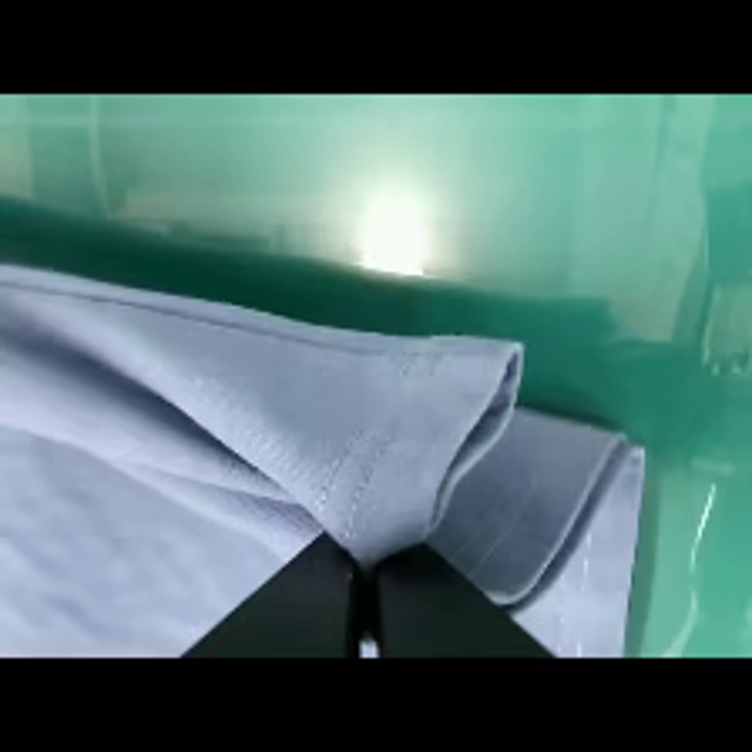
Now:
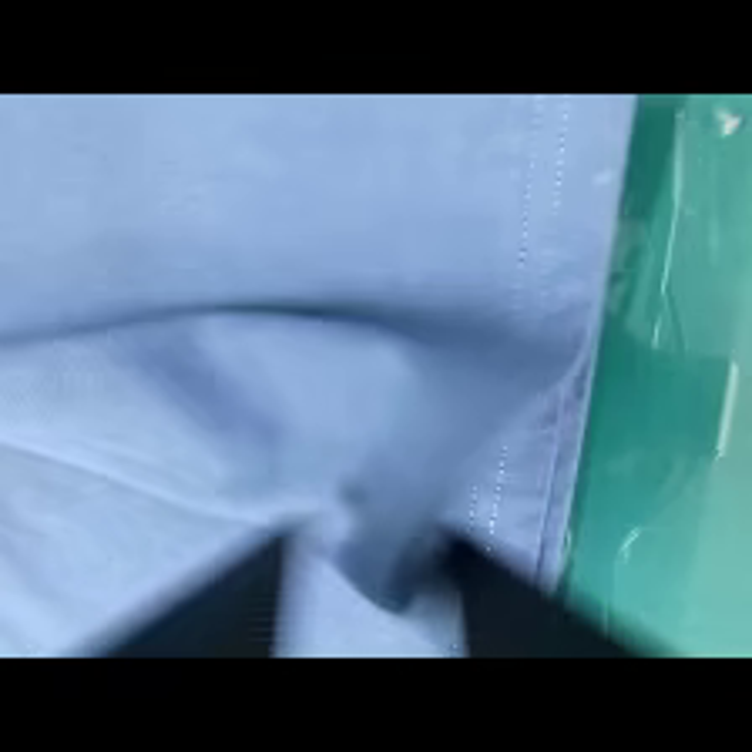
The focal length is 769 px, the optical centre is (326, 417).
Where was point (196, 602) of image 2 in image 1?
on the gripper
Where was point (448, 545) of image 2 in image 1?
on the gripper
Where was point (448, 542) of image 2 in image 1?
on the gripper
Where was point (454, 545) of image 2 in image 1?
on the gripper
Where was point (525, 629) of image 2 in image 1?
on the gripper
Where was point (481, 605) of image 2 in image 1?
on the gripper
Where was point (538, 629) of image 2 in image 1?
on the gripper
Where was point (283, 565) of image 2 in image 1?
on the gripper
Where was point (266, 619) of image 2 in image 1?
on the gripper
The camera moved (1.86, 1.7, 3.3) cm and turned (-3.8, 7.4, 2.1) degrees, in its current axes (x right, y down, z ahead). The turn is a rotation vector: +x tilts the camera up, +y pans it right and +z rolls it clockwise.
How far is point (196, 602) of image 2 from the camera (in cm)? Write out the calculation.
Match in image 1: it moves with the camera, so can't triangulate
Depth ~ 12.1 cm
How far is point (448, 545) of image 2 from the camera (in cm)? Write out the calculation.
Match in image 1: it moves with the camera, so can't triangulate
Depth ~ 15.0 cm
